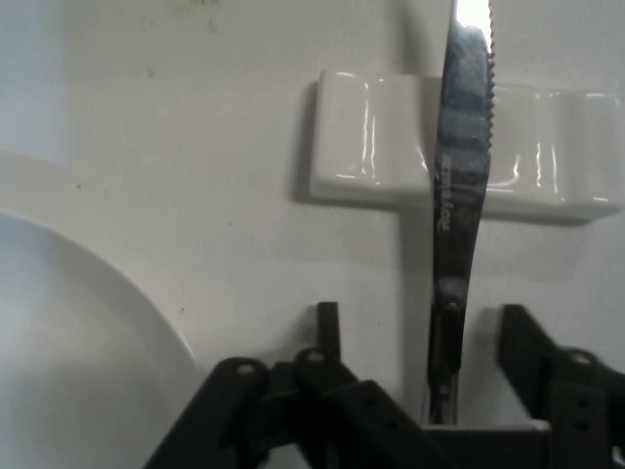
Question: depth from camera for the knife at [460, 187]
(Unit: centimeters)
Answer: 18.6 cm

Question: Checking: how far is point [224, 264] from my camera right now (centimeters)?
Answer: 19.9 cm

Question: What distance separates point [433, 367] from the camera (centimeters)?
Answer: 19.2 cm

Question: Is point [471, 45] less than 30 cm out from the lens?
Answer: yes

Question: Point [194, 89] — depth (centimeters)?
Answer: 20.5 cm

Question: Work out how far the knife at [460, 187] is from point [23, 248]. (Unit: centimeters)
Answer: 13.4 cm

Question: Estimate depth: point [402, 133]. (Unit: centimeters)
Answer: 19.1 cm

